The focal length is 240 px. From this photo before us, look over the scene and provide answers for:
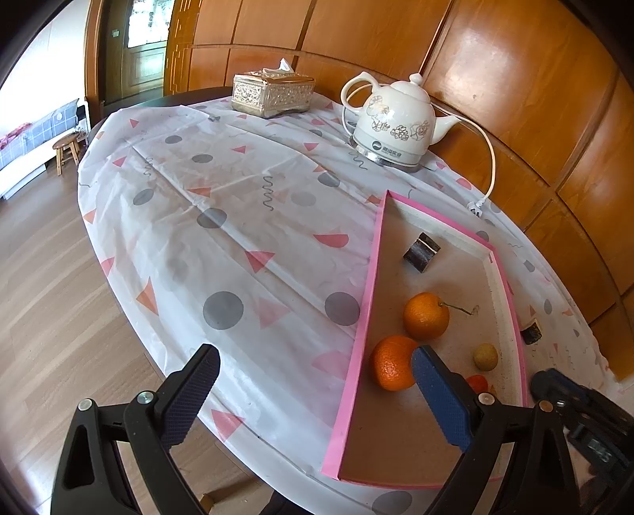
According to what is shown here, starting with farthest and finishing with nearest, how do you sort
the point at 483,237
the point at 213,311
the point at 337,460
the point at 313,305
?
1. the point at 483,237
2. the point at 313,305
3. the point at 213,311
4. the point at 337,460

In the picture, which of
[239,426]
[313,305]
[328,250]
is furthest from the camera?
[328,250]

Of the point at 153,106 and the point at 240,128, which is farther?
the point at 153,106

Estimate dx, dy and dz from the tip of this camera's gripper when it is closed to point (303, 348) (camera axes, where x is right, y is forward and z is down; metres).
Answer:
(-0.008, 0.041, 0.018)

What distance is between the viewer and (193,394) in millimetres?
77

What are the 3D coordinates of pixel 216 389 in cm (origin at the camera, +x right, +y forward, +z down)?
(-7.0, 15.0, 8.1)

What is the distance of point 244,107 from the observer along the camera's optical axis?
17.42 inches

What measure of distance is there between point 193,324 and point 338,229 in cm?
17.6

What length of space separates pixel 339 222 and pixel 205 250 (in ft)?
0.492

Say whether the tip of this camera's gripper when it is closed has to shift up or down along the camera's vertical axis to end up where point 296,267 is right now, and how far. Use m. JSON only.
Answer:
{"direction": "up", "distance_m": 0.042}

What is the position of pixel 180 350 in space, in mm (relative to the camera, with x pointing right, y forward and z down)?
(-106, 165, 59)

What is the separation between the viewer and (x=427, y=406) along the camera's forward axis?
0.160 meters

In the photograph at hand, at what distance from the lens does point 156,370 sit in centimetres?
16.3

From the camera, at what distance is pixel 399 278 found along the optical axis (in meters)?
0.236

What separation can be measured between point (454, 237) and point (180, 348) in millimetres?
351

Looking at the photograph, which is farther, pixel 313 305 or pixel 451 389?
pixel 313 305

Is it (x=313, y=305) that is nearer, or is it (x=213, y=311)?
(x=213, y=311)

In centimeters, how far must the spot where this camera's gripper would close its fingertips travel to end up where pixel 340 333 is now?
5.9

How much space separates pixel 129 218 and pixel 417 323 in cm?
30.6

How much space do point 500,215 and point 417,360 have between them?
519 millimetres

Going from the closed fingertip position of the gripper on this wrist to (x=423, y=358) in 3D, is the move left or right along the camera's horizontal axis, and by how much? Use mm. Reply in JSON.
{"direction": "right", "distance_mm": 49}

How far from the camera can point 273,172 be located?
306mm

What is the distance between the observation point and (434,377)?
85mm

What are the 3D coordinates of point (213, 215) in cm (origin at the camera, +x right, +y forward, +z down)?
(-10.4, 22.9, -6.1)

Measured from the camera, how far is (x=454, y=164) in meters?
0.460

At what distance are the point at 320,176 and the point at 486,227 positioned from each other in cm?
29.1

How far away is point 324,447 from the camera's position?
136 mm
